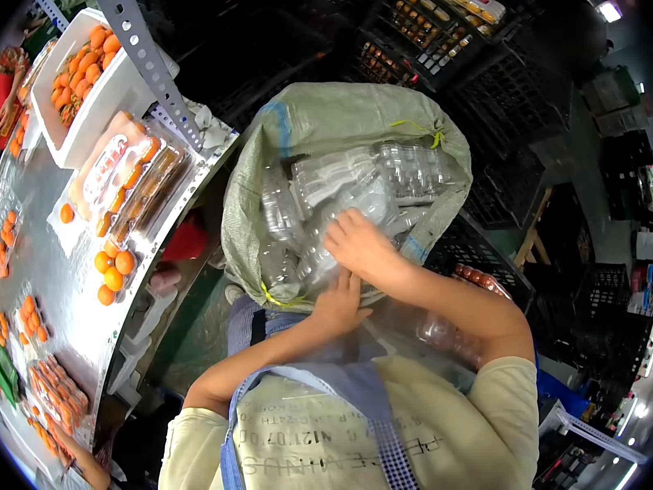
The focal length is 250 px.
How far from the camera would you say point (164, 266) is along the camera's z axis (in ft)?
2.924

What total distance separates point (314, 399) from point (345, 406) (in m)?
0.035

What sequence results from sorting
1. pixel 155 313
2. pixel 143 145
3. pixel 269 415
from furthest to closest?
pixel 155 313
pixel 143 145
pixel 269 415

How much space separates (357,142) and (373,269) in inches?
11.48

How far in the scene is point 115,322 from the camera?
0.402 m

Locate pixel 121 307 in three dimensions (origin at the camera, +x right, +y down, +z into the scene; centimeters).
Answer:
(-45.5, 13.9, 40.6)

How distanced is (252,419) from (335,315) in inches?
8.47

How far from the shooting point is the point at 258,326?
0.510m

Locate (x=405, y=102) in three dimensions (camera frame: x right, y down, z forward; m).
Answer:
(0.162, -0.293, 0.439)

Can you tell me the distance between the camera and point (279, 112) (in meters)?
0.379

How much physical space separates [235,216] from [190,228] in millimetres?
629

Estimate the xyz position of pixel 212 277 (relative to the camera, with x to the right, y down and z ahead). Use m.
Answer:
(-0.648, 0.185, 1.317)

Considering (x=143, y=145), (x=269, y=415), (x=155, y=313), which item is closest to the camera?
(x=269, y=415)

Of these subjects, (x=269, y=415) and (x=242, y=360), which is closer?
(x=269, y=415)

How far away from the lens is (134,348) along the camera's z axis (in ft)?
2.473

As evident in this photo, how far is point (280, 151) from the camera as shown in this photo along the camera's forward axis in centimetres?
45.4

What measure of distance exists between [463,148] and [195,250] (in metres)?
1.056

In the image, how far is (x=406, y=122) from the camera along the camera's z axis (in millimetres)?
446

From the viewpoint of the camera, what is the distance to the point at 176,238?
2.666ft

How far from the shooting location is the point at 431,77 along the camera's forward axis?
2.022 ft

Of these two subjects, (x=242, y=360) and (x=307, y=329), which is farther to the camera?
(x=307, y=329)

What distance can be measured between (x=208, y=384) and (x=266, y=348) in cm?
10.7
